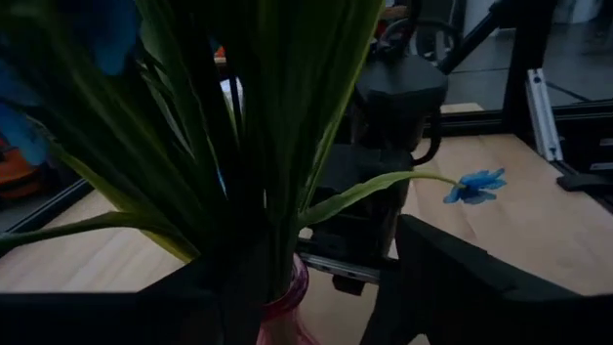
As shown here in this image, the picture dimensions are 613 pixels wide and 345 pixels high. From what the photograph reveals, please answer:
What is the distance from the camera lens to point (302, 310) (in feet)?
0.918

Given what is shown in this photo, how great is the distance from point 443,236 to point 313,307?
0.223 m

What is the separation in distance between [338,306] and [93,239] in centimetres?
33.3

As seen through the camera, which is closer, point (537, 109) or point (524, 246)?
point (524, 246)

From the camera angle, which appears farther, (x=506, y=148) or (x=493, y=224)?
(x=506, y=148)

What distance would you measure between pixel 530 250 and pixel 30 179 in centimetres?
299.6

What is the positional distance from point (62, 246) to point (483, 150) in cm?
62.2

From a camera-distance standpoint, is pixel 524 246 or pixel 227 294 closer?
pixel 227 294

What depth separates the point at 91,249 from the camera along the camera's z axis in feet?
1.286

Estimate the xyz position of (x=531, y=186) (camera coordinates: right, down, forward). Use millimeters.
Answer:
(293, 18, 404)

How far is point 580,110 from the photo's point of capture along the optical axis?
54.1 cm

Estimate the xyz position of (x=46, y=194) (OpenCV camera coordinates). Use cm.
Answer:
(-192.6, 16.6, 233.1)

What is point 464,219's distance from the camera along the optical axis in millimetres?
363

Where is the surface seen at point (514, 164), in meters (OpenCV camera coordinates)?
(0.305, -0.011, 0.455)

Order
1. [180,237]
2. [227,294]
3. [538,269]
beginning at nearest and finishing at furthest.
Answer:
[227,294] → [180,237] → [538,269]

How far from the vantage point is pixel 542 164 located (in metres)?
0.446

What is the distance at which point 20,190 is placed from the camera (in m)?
2.283

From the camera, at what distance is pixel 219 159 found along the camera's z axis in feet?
0.295

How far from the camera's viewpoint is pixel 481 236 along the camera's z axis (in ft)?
1.100

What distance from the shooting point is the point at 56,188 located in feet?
7.464

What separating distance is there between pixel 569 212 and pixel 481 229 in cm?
10.7

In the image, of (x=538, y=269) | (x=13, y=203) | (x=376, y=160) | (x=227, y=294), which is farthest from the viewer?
(x=13, y=203)

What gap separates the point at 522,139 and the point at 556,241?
26.3cm
